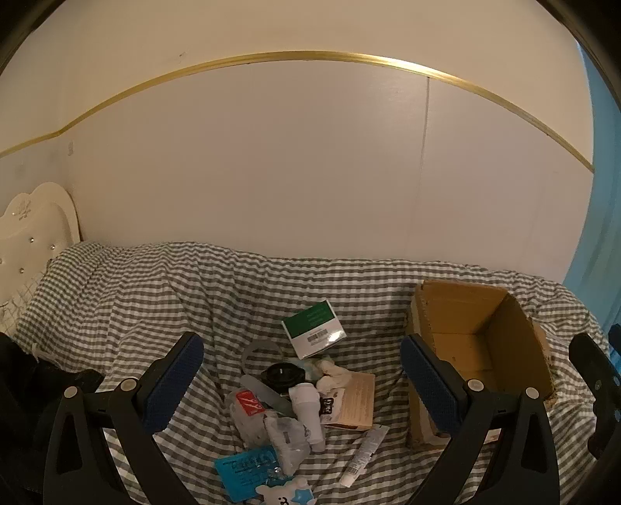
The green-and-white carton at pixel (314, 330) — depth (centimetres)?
about 36.5 cm
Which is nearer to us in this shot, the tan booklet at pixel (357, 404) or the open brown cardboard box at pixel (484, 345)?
the tan booklet
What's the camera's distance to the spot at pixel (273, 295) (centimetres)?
about 45.0 cm
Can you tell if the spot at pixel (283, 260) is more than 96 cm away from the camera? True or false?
false
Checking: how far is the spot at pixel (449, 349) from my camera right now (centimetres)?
about 39.0 cm
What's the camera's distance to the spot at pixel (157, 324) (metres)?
about 0.366 m
